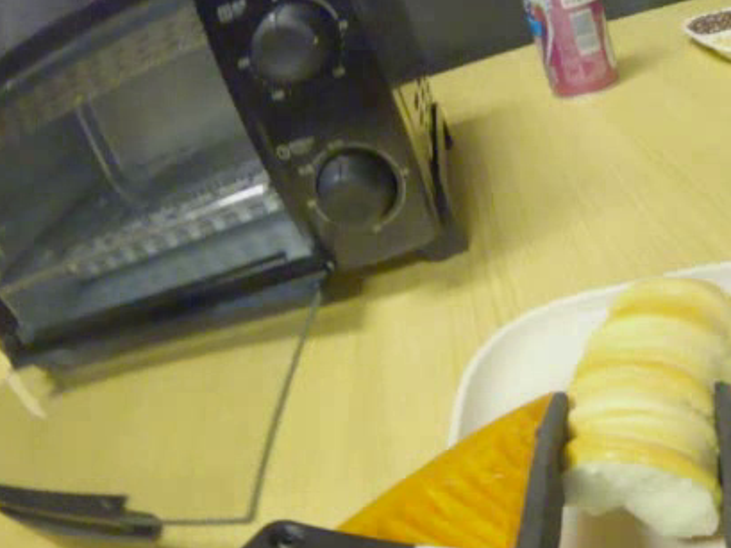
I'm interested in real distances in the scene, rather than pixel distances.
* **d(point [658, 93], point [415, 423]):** 337mm
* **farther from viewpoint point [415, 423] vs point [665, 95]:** Point [665, 95]
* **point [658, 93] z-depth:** 377mm
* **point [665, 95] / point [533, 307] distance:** 256mm
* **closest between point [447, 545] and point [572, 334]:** Point [447, 545]
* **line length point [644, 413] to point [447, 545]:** 59mm
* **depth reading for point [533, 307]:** 242mm
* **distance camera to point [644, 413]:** 118mm
